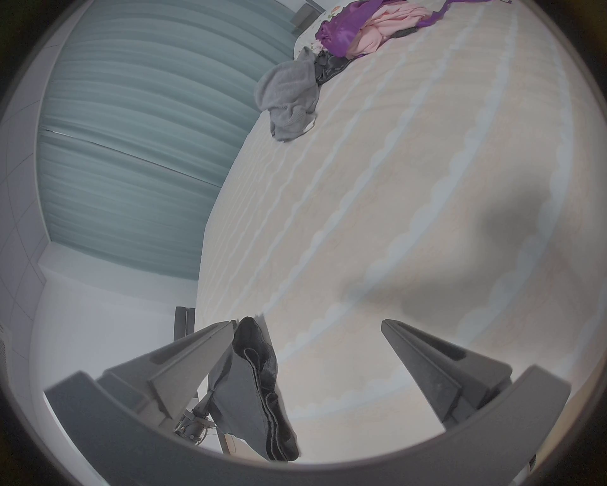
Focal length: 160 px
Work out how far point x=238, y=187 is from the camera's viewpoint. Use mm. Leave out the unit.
619
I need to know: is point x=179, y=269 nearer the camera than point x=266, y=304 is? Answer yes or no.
no
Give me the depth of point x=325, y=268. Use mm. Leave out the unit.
173
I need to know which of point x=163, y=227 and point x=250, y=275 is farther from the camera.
point x=163, y=227
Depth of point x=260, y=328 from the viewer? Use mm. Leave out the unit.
238
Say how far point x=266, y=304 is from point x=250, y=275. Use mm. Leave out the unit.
89
